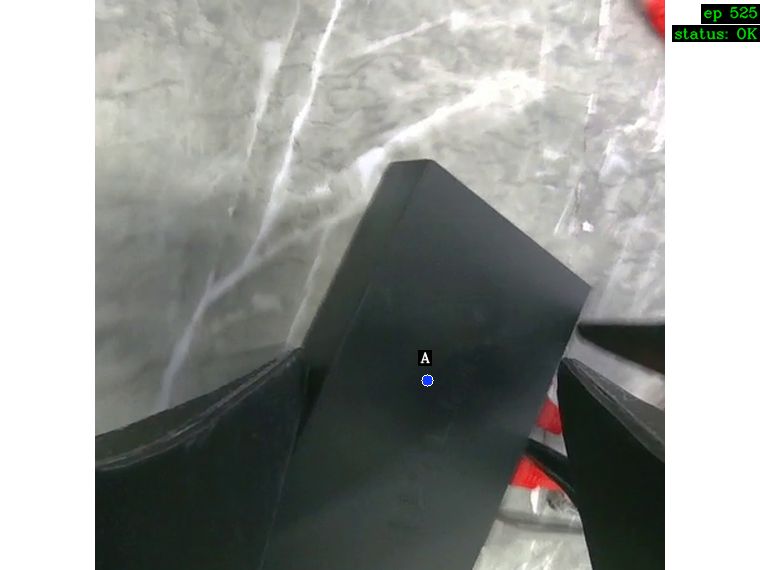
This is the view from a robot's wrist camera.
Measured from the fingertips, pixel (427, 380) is 0.02 m away.
